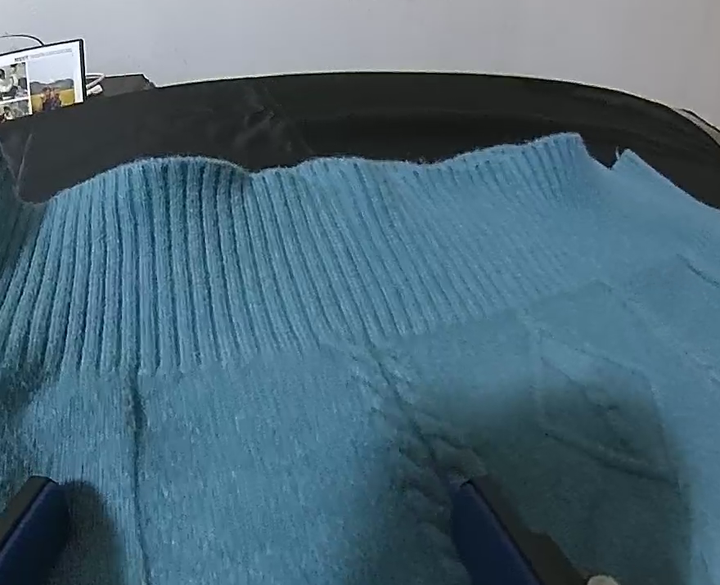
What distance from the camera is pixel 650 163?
0.347m

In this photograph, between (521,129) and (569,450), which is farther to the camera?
(521,129)

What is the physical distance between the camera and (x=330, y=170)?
0.193 m

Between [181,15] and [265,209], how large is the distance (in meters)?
0.747

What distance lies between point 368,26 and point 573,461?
83.0cm

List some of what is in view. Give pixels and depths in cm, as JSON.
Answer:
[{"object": "teal sweater", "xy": [269, 358], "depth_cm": 13.8}, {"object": "bed", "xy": [351, 113], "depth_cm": 30.0}]

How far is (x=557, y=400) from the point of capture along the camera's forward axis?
0.467 ft

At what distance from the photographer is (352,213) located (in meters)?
0.183

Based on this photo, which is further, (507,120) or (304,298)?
(507,120)

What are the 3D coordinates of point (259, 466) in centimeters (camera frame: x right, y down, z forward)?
(-2.3, 4.2, 11.4)

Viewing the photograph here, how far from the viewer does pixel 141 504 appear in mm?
99

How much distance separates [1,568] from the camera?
6.0 centimetres

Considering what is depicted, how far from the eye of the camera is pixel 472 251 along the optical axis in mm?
186

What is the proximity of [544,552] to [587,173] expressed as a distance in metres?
0.208

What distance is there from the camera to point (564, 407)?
141 mm

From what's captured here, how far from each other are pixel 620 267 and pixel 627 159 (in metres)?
0.151

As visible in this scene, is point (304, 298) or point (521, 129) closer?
point (304, 298)

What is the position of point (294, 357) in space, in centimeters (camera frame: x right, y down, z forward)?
(-1.8, 1.8, 14.0)
